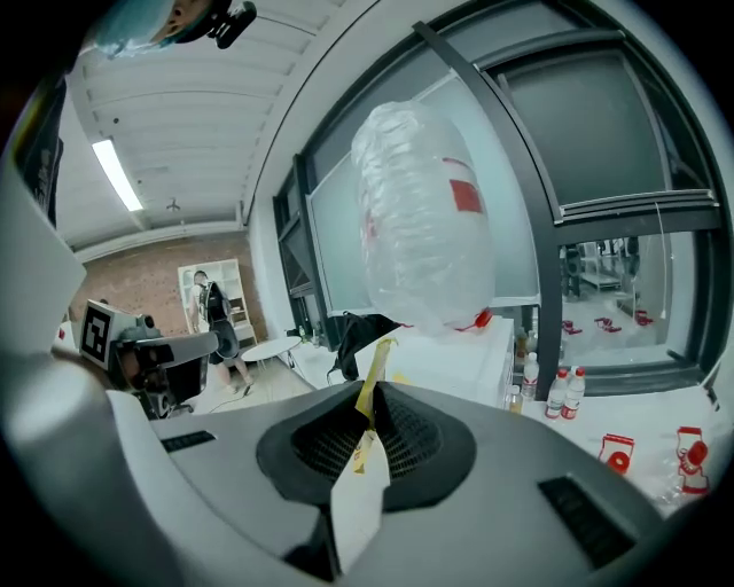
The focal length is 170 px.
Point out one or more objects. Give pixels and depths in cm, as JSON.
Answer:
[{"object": "yellow sachet", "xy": [366, 397], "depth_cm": 9.4}]

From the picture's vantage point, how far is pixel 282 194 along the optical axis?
2.368 m

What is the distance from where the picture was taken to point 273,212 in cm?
240.9

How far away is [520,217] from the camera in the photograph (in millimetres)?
547

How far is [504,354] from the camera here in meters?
0.243

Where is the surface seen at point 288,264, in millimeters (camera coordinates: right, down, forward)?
(-1171, -446, 2368)

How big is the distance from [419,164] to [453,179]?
6.3 centimetres

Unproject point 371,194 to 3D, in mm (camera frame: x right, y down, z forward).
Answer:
(4, -195, 309)

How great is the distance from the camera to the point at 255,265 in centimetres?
281.9

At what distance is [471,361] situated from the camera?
0.824 ft

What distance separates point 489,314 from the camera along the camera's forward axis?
33.2cm

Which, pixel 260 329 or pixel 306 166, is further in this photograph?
pixel 260 329

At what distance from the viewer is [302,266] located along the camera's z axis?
2.045 meters

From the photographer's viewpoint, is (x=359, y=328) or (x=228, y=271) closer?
(x=359, y=328)

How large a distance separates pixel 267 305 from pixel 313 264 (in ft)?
4.538

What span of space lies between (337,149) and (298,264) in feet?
4.529

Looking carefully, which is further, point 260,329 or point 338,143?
point 260,329

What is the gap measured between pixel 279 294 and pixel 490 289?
2606 millimetres
